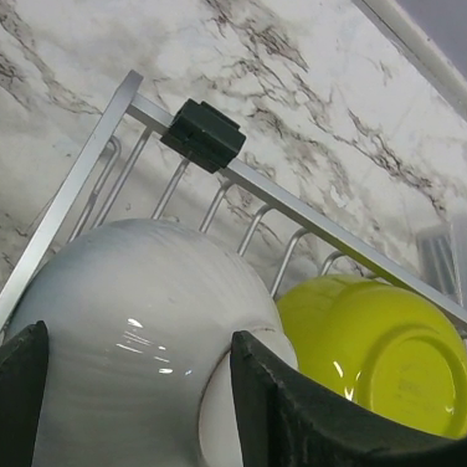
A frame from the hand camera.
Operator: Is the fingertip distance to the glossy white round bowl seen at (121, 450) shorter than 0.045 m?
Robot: Yes.
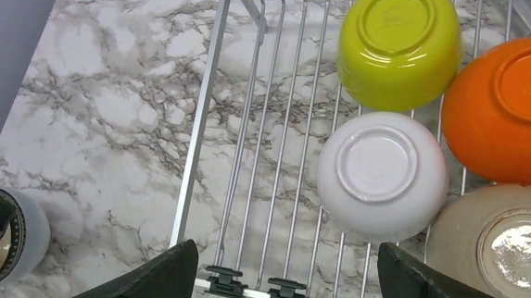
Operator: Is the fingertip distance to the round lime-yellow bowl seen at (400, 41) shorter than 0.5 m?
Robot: Yes.
